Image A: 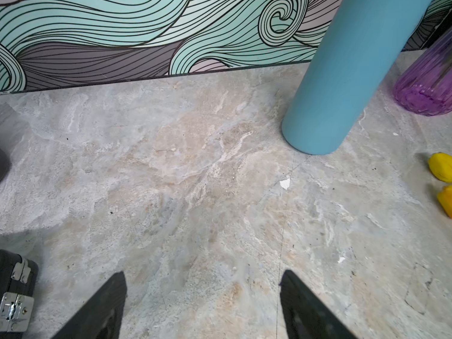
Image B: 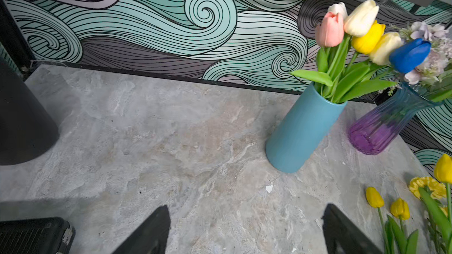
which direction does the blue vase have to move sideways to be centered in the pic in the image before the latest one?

Left

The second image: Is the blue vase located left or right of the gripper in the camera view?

Right

